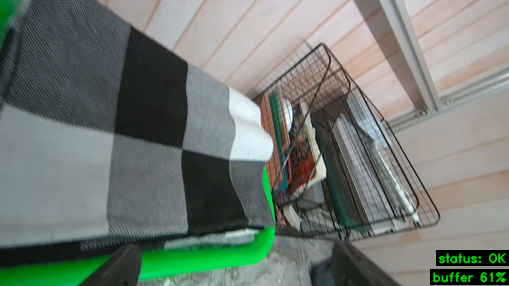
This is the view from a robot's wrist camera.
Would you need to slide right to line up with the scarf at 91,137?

no

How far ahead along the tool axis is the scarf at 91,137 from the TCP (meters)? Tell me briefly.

About 0.106 m along the axis.

